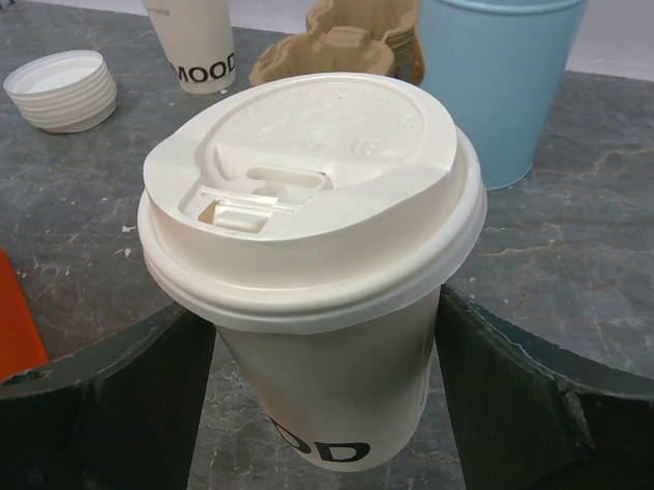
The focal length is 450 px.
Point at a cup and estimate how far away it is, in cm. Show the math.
Position in the image: (189, 14)
Opposite edges: (162, 43), (232, 37)
Size in pixels = √((232 - 162)² + (43 - 37)²) = 70 px
True size ≈ 6.8 cm
Distance = focal length × true size / size in pixels = 450 × 6.8 / 70 = 43.7 cm
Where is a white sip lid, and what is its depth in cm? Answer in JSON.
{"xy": [314, 203], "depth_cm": 9.3}
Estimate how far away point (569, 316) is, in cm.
27.3
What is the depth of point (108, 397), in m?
0.075
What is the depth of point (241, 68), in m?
0.509
